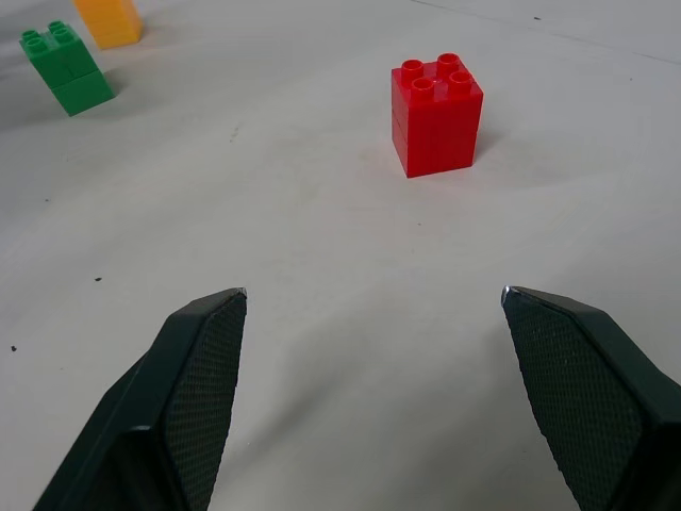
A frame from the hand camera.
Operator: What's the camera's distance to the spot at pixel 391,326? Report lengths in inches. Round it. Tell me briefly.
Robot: 5 in or so.
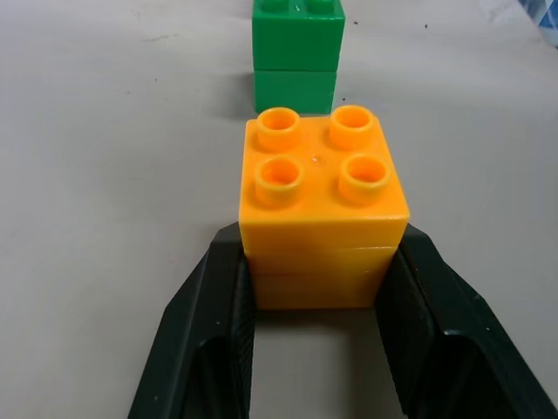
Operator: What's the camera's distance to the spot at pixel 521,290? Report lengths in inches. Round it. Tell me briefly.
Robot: 4 in or so.
